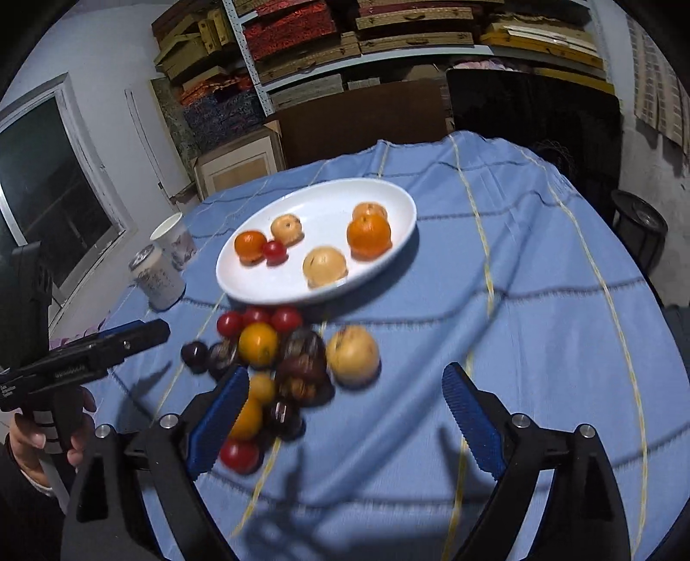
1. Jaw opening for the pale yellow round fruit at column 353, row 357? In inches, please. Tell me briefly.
Just about 1.5 in.
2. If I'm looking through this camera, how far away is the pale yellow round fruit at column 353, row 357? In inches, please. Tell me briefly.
6.9 in.
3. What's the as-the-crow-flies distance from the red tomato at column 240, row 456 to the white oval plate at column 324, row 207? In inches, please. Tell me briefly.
Roughly 13.6 in in a straight line.
